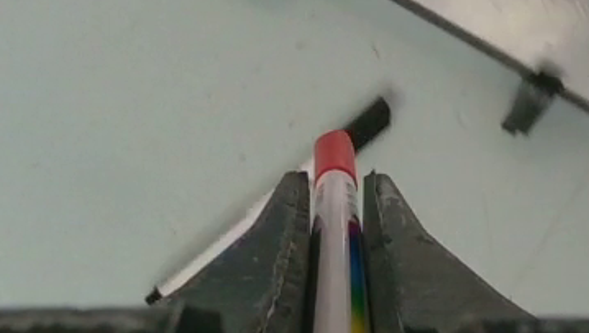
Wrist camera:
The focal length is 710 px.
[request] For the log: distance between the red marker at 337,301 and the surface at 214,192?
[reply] approximately 24 centimeters
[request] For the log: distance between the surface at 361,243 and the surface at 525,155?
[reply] approximately 25 centimeters
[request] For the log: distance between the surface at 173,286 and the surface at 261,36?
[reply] approximately 13 centimeters
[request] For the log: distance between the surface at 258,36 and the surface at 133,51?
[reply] approximately 6 centimeters
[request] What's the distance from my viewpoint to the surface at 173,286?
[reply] approximately 32 centimeters
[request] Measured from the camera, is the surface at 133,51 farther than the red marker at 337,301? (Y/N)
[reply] Y
